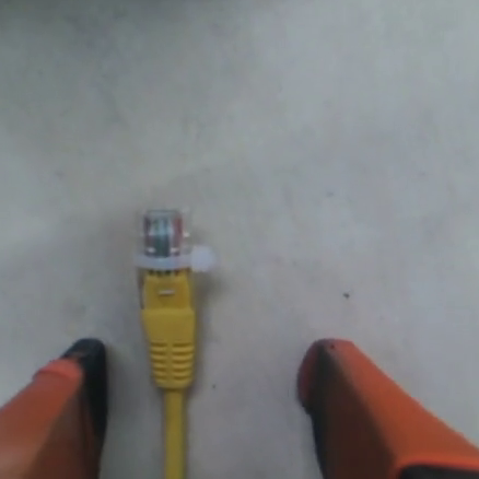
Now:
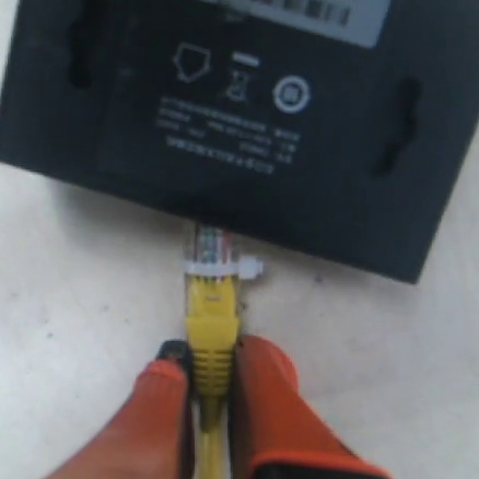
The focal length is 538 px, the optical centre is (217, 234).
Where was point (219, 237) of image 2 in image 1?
moved
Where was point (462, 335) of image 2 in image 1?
[321, 9]
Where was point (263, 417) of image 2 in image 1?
on the gripper
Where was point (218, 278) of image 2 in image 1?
moved
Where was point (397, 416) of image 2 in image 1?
[263, 104]
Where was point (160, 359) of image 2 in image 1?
on the gripper
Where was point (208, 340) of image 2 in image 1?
moved
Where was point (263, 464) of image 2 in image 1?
on the gripper
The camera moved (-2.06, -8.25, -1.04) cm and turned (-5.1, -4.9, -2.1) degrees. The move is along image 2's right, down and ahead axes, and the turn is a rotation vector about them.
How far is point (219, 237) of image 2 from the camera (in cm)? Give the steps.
Same point in image 1: it moved, so can't triangulate
Depth by eye ≈ 11.4 cm
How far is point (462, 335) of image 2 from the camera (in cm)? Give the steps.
Same point in image 1: (321, 9)
Lens distortion: small
With the camera's turn undone = (321, 9) rotated by (5.1, 4.9, 2.1) degrees = (385, -50)
Parallax in y = -50 - 335 = -385 px
Pixels from centre = -50 - 234 = -284 px
Depth = (focal length × move down - pixels from centre × move ahead) / parallax = (538 × (-8.25) - (-284) × (-1.04)) / (-385) = (-4438.5 - 295.36) / (-385) = -4733.86 / (-385) = 12.3 cm
